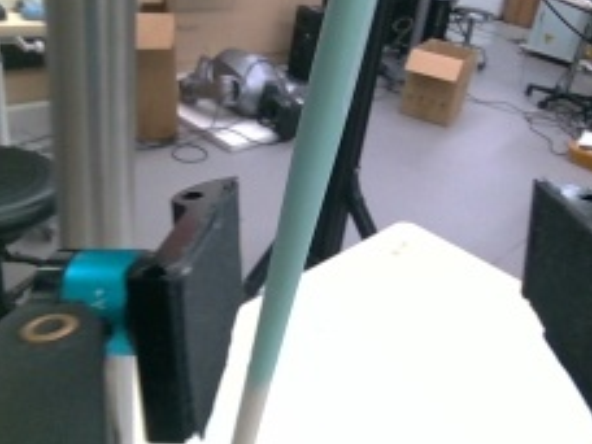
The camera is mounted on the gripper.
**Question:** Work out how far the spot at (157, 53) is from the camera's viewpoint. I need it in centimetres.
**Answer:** Looking through the camera, the spot at (157, 53) is about 211.7 cm away.

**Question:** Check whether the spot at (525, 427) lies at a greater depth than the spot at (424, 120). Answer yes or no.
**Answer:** No.

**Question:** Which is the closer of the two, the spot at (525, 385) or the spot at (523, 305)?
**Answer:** In the depth comparison of the spot at (525, 385) and the spot at (523, 305), the closer one is the spot at (525, 385).

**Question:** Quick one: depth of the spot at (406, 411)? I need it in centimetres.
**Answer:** From the lens, the spot at (406, 411) is about 49.5 cm away.

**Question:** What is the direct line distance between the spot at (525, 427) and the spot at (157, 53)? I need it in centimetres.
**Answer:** The vector from the spot at (525, 427) to the spot at (157, 53) has a length of 195.4 cm.

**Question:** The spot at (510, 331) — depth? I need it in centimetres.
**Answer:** The spot at (510, 331) is at a depth of 60.3 cm.

